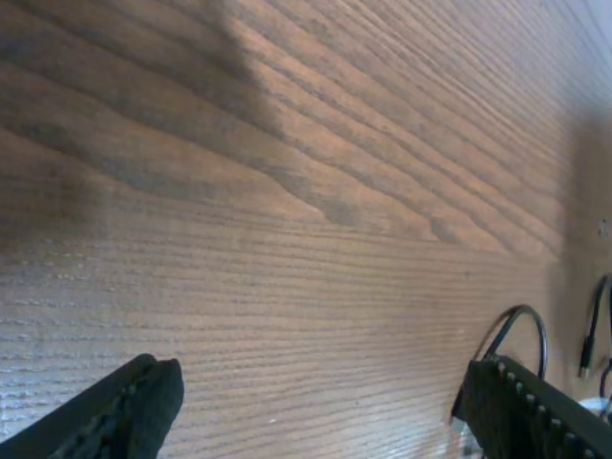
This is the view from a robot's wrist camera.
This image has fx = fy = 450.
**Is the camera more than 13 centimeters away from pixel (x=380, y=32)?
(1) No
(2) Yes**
2

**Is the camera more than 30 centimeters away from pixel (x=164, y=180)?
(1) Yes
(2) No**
2

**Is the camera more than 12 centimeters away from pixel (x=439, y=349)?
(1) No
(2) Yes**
2

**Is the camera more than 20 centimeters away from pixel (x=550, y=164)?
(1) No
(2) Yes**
2

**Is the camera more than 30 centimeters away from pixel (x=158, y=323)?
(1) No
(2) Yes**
1

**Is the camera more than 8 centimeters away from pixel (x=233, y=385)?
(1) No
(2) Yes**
2

